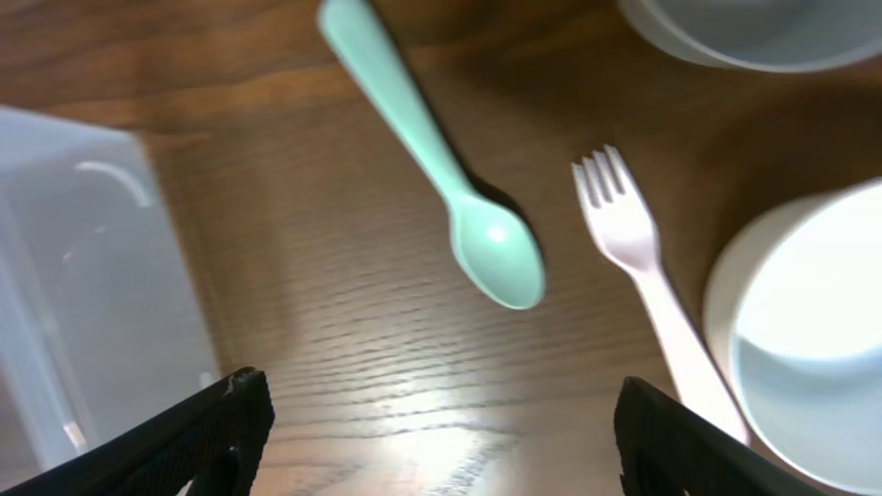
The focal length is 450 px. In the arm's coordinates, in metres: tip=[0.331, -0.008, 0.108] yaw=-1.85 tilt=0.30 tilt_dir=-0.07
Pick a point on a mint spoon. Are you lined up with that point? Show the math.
Mint spoon: at (494, 247)
Spot straight below the gripper: (454, 284)
Error right in the image ≈ 0.017 m
Error up in the image ≈ 0.020 m
Image right, in the arm's axes = (cos(yaw), sin(yaw)) = (cos(-1.85), sin(-1.85)) = (-0.276, -0.961)
Image up, in the arm's axes = (-sin(yaw), cos(yaw)) = (0.961, -0.276)
Move = error right × image right + error up × image up = 0.017 × (-0.276, -0.961) + 0.020 × (0.961, -0.276) = (0.015, -0.022) m
Target = tip + move = (0.331, -0.008) + (0.015, -0.022) = (0.346, -0.030) m
Distance to move = √(0.015² + (-0.022)²) = 0.027 m
Lined up (within 0.02 m)? 0.027 ≥ 0.02, so no
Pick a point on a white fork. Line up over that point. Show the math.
White fork: at (620, 221)
Spot straight below the gripper: (454, 284)
Error right in the image ≈ 0.074 m
Error up in the image ≈ 0.032 m
Image right, in the arm's axes = (cos(yaw), sin(yaw)) = (cos(-1.85), sin(-1.85)) = (-0.276, -0.961)
Image up, in the arm's axes = (-sin(yaw), cos(yaw)) = (0.961, -0.276)
Move = error right × image right + error up × image up = 0.074 × (-0.276, -0.961) + 0.032 × (0.961, -0.276) = (0.010, -0.080) m
Target = tip + move = (0.331, -0.008) + (0.010, -0.080) = (0.341, -0.088) m
Distance to move = √(0.010² + (-0.080)²) = 0.081 m
Already lined up (within 0.02 m)? 0.081 ≥ 0.02, so no
